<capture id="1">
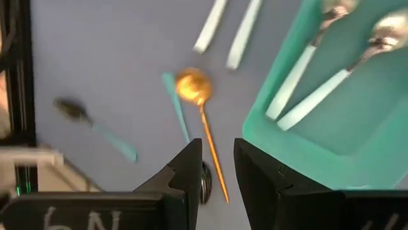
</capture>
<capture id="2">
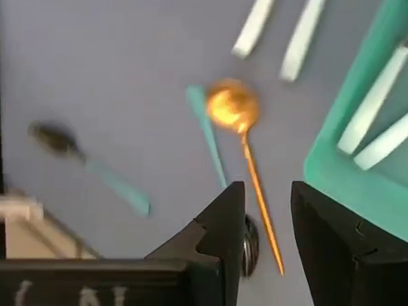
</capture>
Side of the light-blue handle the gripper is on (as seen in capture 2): right
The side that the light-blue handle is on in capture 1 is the left.
